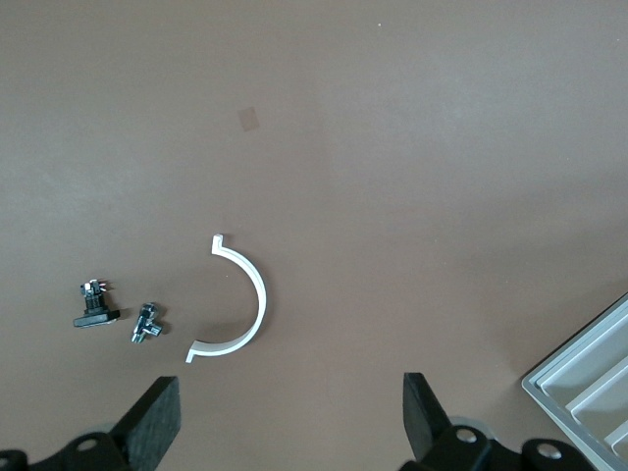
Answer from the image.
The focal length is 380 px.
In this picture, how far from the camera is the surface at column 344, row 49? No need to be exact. 20 in
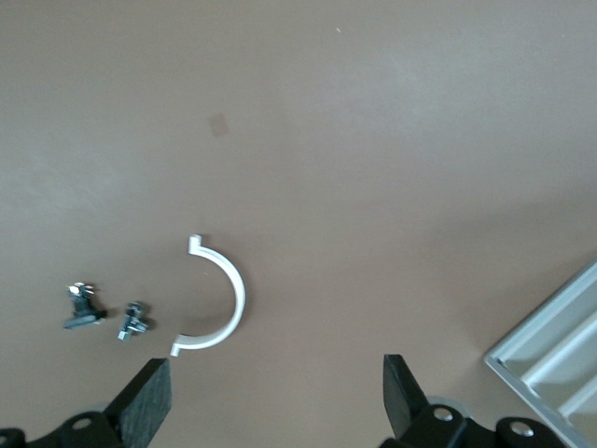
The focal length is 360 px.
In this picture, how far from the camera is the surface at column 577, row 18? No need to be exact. 20 in
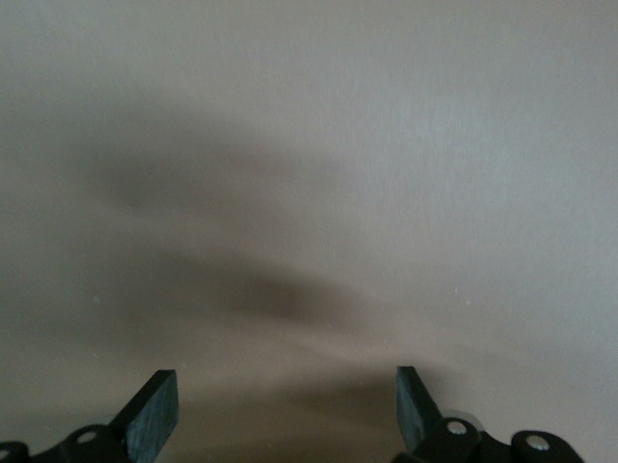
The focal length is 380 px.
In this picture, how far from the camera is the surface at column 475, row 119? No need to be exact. 8 in
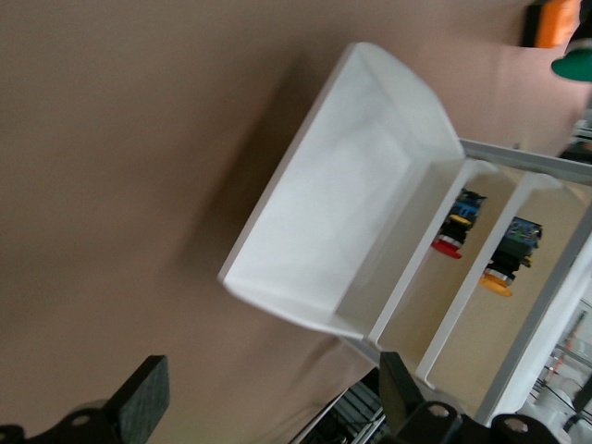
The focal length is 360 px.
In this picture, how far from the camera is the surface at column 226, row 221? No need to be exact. 16 in
